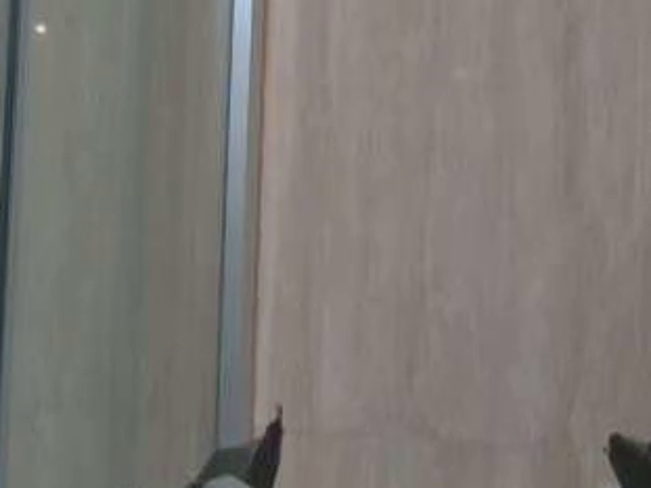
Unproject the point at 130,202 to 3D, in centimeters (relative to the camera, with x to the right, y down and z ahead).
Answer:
(-15.5, -2.5, 57.3)

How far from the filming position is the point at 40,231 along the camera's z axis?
445 mm

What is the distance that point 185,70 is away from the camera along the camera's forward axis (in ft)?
2.20

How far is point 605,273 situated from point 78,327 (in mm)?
515

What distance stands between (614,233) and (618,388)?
126mm

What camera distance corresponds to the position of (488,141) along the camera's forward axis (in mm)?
738

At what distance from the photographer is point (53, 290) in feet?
1.52

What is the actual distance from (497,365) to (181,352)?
32.1 cm

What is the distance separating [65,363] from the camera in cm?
48.5

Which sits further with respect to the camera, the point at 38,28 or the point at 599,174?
the point at 599,174

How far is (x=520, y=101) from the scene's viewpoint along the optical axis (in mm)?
737

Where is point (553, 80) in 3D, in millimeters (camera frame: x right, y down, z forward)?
(254, -137, 732)

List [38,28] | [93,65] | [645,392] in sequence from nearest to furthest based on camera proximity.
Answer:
1. [38,28]
2. [93,65]
3. [645,392]

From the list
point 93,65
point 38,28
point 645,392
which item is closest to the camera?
point 38,28

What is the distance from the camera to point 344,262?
0.75m

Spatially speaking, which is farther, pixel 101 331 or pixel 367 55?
pixel 367 55

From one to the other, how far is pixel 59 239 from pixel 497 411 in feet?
1.46

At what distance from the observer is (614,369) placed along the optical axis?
2.276ft

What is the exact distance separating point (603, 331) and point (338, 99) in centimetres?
35.1

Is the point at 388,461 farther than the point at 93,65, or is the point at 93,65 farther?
the point at 388,461

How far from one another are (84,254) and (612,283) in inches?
20.32

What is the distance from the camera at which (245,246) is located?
2.434ft

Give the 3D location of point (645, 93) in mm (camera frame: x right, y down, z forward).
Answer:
(354, -126, 714)
